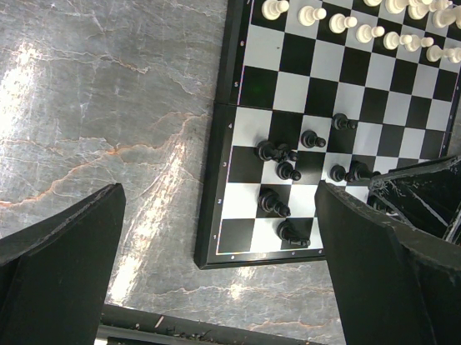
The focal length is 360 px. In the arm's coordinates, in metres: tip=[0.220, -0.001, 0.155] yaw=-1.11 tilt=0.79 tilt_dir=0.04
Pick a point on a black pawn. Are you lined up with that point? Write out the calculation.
Black pawn: at (310, 140)
Spot straight below the gripper: (149, 140)
Offset right in the picture: about 0.139 m
Offset up in the picture: about -0.006 m
Picture right, in the arm's axes = (cos(yaw), sin(yaw)) = (cos(-1.11), sin(-1.11)) = (0.445, -0.896)
Picture up, in the arm's axes = (-sin(yaw), cos(yaw)) = (0.896, 0.445)
Move = offset right * picture right + offset up * picture up = 0.139 * (0.445, -0.896) + (-0.006) * (0.896, 0.445) = (0.056, -0.127) m
New position = tip + move = (0.220, -0.001) + (0.056, -0.127) = (0.276, -0.128) m
Length of the move = sqrt(0.056^2 + (-0.127)^2) = 0.139 m
Lined up (within 0.02 m)? 0.139 >= 0.02, so no
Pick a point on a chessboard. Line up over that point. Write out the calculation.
Chessboard: at (303, 74)
Spot straight below the gripper: (149, 140)
Offset right in the picture: about 0.130 m
Offset up in the picture: about 0.052 m
Picture right, in the arm's axes = (cos(yaw), sin(yaw)) = (cos(-1.11), sin(-1.11)) = (0.445, -0.896)
Picture up, in the arm's axes = (-sin(yaw), cos(yaw)) = (0.896, 0.445)
Move = offset right * picture right + offset up * picture up = 0.130 * (0.445, -0.896) + 0.052 * (0.896, 0.445) = (0.104, -0.093) m
New position = tip + move = (0.220, -0.001) + (0.104, -0.093) = (0.324, -0.094) m
Length of the move = sqrt(0.104^2 + (-0.093)^2) = 0.140 m
Lined up before the move (within 0.02 m)? 0.140 >= 0.02, so no
